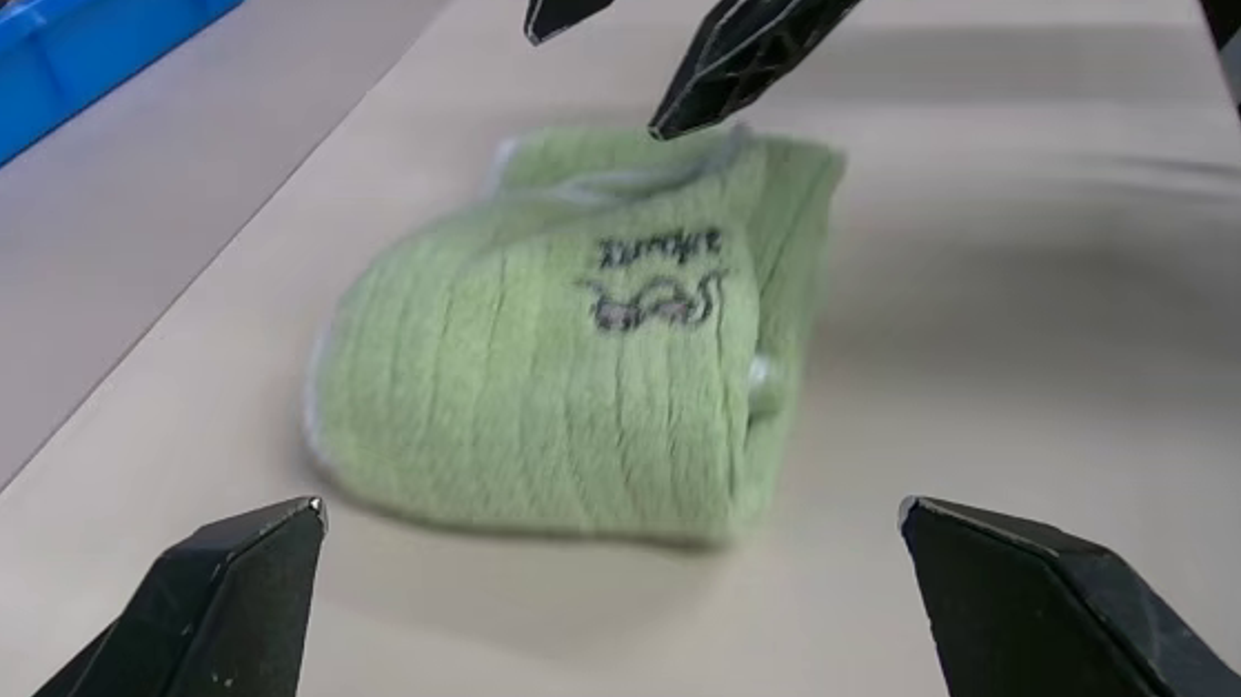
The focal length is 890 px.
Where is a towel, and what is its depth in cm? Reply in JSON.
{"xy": [567, 360], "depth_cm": 22.4}
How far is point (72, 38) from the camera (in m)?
0.460
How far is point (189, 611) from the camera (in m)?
0.069
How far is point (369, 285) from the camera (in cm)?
24.7
